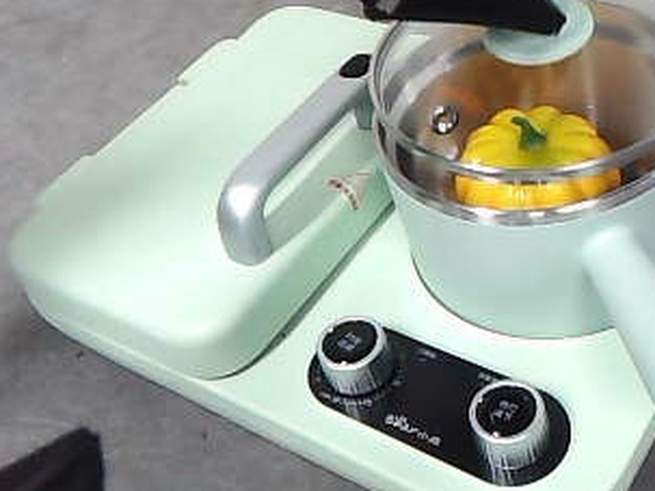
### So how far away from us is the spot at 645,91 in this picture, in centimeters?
45 cm.

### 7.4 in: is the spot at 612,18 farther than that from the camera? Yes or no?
Yes.

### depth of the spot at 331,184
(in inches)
20 in.

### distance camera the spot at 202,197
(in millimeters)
543 mm.

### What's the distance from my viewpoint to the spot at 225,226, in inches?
19 in.

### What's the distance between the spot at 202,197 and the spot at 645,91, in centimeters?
24 cm.

